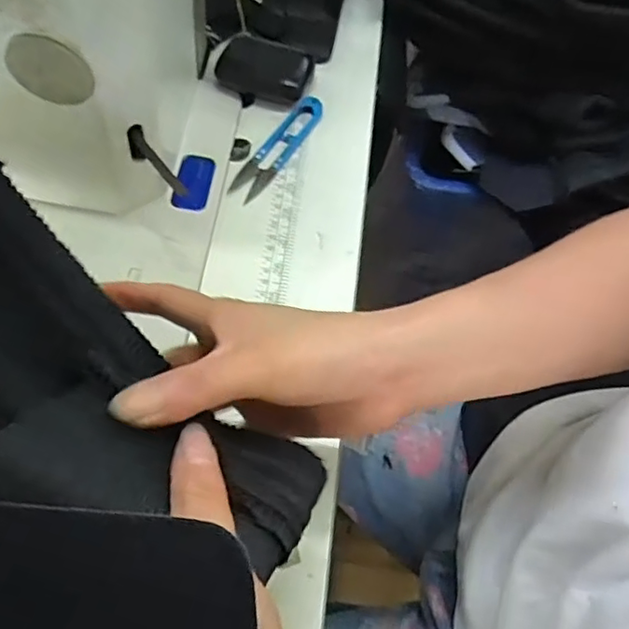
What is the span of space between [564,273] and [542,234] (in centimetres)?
38.0

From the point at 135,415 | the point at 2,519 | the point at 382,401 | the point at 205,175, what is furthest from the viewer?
the point at 205,175

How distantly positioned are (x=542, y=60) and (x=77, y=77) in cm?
43.4

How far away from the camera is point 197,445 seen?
23.8 centimetres

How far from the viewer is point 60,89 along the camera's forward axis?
13.57 inches

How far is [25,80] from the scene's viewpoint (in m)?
0.343

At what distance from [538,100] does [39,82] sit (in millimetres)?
488

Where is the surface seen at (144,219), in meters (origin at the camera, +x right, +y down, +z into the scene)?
(-0.134, -0.074, 0.466)

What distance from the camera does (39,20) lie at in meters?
0.312

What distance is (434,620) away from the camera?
489mm

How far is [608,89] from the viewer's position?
57.6 centimetres

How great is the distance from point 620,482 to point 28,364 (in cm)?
24.6

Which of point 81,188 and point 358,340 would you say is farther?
point 81,188

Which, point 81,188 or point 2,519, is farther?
point 81,188

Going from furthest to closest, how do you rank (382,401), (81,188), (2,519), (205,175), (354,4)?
(354,4), (205,175), (81,188), (382,401), (2,519)

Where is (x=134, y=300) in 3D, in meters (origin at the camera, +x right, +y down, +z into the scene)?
(-0.093, -0.007, 0.306)

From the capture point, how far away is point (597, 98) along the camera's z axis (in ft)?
1.903

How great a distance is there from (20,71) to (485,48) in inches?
17.03

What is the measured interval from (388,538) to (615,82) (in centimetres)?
49.2

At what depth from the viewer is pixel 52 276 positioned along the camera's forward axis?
0.957ft

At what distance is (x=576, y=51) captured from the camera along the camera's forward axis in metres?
0.544

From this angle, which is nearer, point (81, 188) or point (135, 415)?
point (135, 415)

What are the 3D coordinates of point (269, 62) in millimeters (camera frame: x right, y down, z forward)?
(-40, -223, 526)
